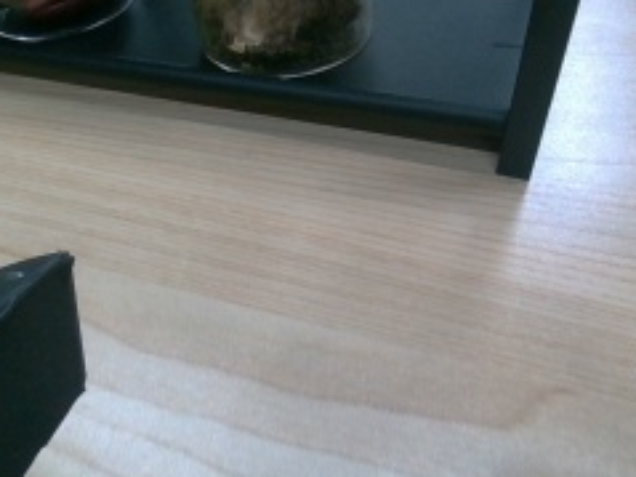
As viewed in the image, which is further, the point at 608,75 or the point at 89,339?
the point at 608,75

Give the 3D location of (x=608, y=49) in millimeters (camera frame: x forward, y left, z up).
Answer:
(222, -112, 73)

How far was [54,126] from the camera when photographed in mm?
205

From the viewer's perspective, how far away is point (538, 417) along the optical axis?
0.408 feet

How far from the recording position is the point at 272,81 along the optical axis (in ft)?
0.626

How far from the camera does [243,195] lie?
0.577 feet

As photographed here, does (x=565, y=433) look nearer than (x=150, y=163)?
Yes

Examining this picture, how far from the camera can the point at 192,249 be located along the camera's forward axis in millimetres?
162

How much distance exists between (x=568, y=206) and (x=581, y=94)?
0.058 meters

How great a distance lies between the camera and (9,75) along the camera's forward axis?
9.09 inches

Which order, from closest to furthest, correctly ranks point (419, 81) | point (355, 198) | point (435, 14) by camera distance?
1. point (355, 198)
2. point (419, 81)
3. point (435, 14)

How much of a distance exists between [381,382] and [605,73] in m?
0.152

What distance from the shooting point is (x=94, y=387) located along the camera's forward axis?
0.440 ft

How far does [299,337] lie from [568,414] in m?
0.062

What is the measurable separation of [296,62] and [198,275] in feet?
0.282

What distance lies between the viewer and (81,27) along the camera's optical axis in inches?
9.11

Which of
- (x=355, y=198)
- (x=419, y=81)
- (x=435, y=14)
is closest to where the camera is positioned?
(x=355, y=198)

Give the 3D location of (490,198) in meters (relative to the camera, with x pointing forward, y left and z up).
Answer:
(0.170, -0.051, 0.012)

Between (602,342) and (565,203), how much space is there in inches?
1.83

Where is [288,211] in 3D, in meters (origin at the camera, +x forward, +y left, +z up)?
(0.170, 0.009, 0.008)

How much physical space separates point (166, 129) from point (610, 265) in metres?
0.146

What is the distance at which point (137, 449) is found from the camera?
124 mm

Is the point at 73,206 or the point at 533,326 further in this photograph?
the point at 73,206
